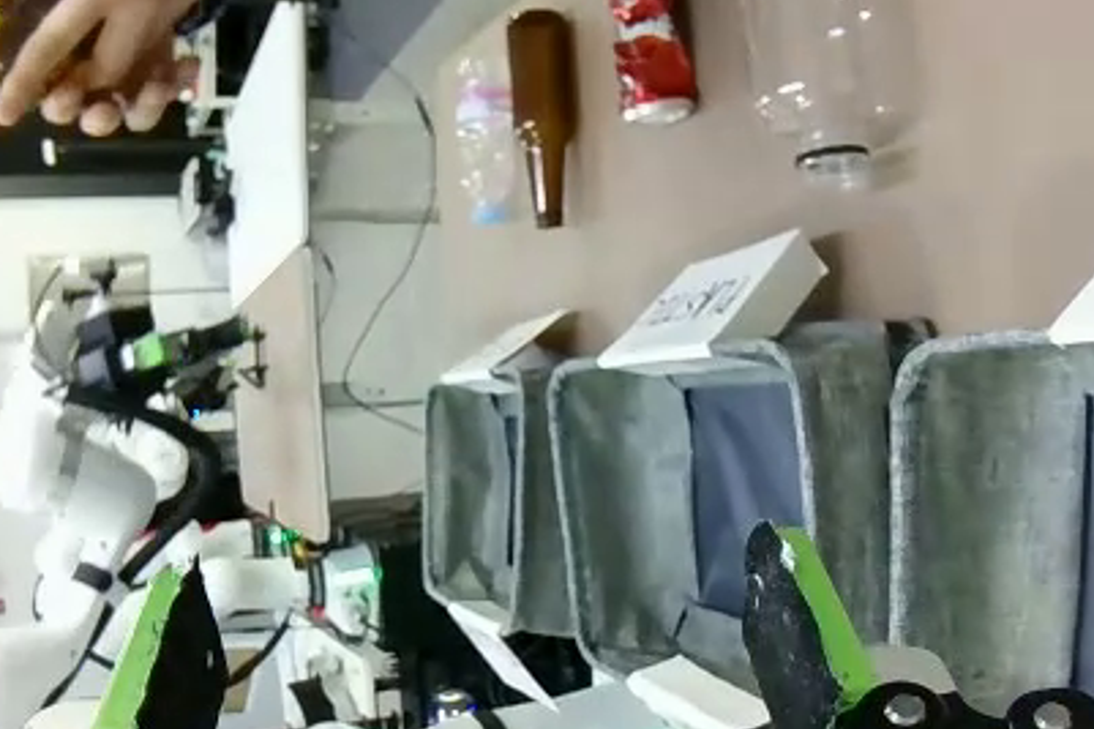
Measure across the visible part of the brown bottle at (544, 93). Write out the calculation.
Real span ~ 20.0 cm
Edge pixels: (536, 11), (557, 225)
Span in the image = sqrt((557 - 536)**2 + (225 - 11)**2) = 215 px
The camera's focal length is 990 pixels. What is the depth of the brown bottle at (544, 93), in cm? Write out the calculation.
Distance from the camera = focal length * real span / span in the image = 990 * 20.0 / 215 = 92.1 cm
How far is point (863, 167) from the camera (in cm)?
52.9
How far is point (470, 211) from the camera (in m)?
1.123
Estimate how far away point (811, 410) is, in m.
0.446
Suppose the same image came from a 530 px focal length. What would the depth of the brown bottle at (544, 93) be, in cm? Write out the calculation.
Distance from the camera = focal length * real span / span in the image = 530 * 20.0 / 215 = 49.3 cm
